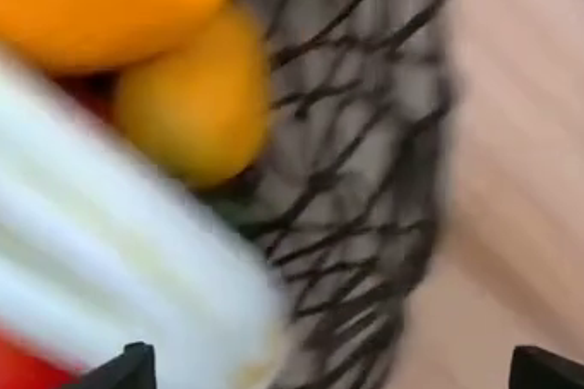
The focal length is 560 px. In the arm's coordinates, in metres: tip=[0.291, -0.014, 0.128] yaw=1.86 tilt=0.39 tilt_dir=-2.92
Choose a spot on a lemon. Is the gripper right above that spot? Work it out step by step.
Lemon: pixel (196, 112)
Spot straight below the gripper: (305, 324)
Error right in the image ≈ -0.039 m
Error up in the image ≈ 0.071 m
Image right, in the arm's axes = (cos(yaw), sin(yaw)) = (cos(1.86), sin(1.86)) = (-0.285, 0.958)
Image up, in the arm's axes = (-sin(yaw), cos(yaw)) = (-0.958, -0.285)
Move = error right × image right + error up × image up = -0.039 × (-0.285, 0.958) + 0.071 × (-0.958, -0.285) = (-0.057, -0.058) m
Target = tip + move = (0.291, -0.014) + (-0.057, -0.058) = (0.234, -0.072) m
Distance to move = √((-0.057)² + (-0.058)²) = 0.081 m
Lined up (within 0.02 m)? 0.081 ≥ 0.02, so no
